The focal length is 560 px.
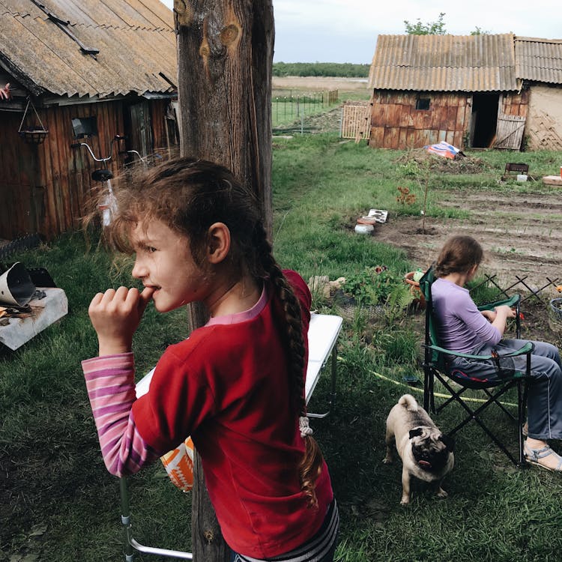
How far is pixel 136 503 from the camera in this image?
11.5 feet

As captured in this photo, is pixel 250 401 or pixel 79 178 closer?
pixel 250 401

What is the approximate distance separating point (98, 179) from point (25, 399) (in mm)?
6120

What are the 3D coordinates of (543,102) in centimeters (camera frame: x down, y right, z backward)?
(-638, 938, -1991)

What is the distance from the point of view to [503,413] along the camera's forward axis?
14.3 feet

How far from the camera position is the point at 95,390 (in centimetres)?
132

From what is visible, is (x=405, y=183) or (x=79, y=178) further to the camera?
(x=405, y=183)

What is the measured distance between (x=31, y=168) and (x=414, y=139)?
15.5 metres

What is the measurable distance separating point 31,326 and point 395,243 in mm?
6199

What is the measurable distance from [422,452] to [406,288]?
3235 millimetres

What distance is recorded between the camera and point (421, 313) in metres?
6.62

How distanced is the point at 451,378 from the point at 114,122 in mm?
8802

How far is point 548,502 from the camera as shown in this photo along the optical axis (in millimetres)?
3420

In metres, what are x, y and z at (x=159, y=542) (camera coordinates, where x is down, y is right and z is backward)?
(1.50, -0.69, -3.20)

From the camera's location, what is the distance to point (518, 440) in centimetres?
393

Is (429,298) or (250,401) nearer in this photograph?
(250,401)

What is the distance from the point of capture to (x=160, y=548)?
315cm

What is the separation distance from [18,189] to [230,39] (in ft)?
26.3

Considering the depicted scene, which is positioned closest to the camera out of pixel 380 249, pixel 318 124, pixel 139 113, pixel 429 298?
pixel 429 298

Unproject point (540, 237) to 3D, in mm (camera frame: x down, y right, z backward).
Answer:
(-781, 4706, -10102)

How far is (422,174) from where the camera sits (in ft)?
51.4

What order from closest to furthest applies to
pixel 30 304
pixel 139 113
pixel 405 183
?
1. pixel 30 304
2. pixel 139 113
3. pixel 405 183

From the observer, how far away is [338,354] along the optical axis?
5.28 meters
